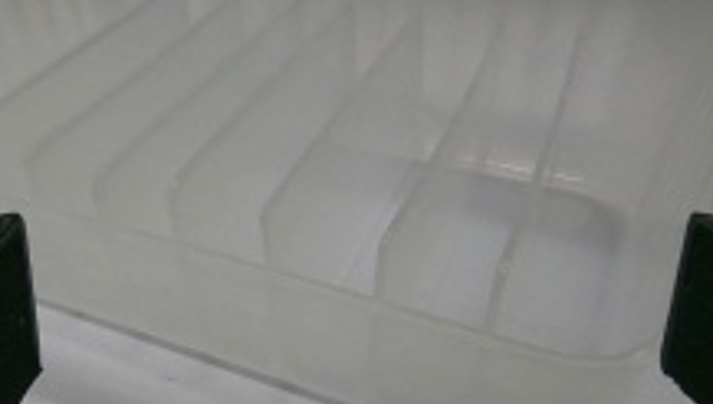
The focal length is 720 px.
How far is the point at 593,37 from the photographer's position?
0.243 meters

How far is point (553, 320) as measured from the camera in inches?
8.77

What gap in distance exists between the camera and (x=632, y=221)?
0.253 metres

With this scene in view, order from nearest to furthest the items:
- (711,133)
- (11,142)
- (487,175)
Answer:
1. (711,133)
2. (11,142)
3. (487,175)

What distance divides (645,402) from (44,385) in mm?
169

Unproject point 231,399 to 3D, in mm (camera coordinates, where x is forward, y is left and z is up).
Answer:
(198, 36, -56)

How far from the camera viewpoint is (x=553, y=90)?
254mm

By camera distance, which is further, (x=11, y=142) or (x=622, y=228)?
(x=622, y=228)

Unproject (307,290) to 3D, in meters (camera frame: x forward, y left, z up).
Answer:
(0.161, 0.012, -0.020)

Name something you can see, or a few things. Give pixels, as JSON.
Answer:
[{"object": "clear plastic bin", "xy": [330, 152]}]

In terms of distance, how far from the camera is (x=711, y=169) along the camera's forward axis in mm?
164

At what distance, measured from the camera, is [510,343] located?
0.151 metres

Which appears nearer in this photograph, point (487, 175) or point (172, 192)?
point (172, 192)

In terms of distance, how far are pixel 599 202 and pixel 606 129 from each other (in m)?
0.026

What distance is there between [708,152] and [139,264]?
139 mm

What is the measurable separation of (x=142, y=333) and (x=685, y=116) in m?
0.170

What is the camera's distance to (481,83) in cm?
21.4

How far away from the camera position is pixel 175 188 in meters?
0.173
